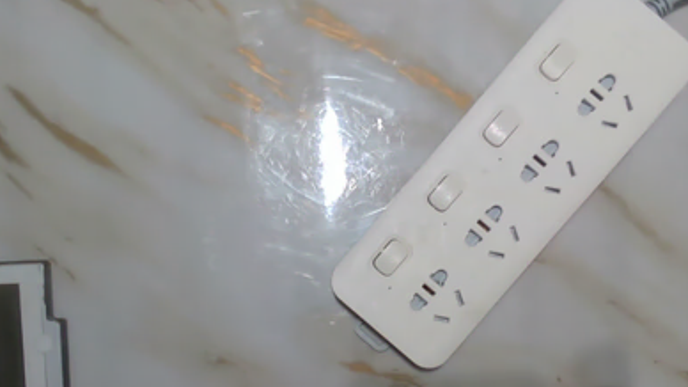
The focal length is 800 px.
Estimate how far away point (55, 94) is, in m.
0.426
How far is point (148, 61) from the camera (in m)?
0.425
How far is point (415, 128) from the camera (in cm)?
42.6
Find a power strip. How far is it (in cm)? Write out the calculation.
Position in the image: (580, 93)
Endpoints: (376, 331), (651, 11)
Apparent size = √((651 − 376)² + (331 − 11)²) = 422 px
Actual size ≈ 20.8 cm
Depth = focal length × actual size ÷ apparent size = 800 × 20.8 ÷ 422 = 39.4 cm
